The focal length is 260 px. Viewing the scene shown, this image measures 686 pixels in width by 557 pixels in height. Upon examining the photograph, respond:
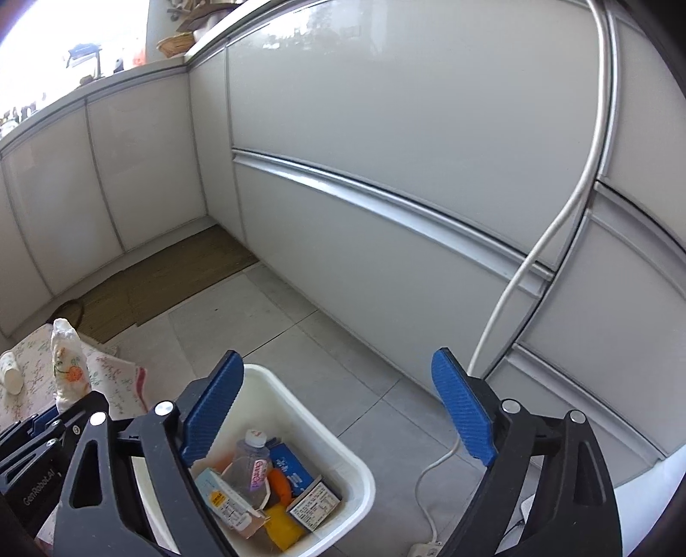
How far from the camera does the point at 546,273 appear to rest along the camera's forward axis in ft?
0.67

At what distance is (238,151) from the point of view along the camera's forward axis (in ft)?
1.86

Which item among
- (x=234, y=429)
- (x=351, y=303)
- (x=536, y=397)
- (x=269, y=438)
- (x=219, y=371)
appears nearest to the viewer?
(x=219, y=371)

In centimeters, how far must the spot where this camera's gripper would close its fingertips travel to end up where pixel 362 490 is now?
17.3

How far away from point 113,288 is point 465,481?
1252 millimetres

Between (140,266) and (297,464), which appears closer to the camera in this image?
(297,464)

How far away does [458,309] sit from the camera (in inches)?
12.69

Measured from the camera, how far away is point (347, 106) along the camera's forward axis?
0.982 ft

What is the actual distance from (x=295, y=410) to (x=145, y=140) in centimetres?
99.6

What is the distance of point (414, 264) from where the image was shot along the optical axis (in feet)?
1.14

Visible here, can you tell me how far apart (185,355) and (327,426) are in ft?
1.34

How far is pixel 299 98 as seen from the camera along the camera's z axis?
35.0cm

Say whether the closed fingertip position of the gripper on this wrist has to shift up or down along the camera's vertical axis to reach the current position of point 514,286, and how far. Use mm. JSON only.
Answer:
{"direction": "up", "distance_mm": 34}

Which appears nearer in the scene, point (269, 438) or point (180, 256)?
point (269, 438)

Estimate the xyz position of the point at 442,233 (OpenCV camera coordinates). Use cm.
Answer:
(12.4, -6.0, 29.3)

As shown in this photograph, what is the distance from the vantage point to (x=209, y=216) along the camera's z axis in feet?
3.39

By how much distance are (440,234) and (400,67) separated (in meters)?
0.21

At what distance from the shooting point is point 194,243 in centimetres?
98.3

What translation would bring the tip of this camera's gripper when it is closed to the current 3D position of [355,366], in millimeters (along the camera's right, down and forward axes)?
(38, 157, 464)

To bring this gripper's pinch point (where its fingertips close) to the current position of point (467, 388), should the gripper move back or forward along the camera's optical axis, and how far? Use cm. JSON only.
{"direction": "back", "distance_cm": 4.9}

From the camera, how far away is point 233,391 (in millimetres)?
94

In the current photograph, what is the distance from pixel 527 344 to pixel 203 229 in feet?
3.89

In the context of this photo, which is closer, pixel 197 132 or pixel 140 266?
pixel 197 132

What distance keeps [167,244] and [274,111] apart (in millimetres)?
828

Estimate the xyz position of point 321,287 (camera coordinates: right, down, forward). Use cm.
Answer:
(-3.6, 0.9, 56.7)

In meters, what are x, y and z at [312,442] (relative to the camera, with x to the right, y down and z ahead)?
(-0.032, 0.195, 0.281)

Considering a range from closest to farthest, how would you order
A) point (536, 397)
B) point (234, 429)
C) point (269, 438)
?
1. point (536, 397)
2. point (234, 429)
3. point (269, 438)
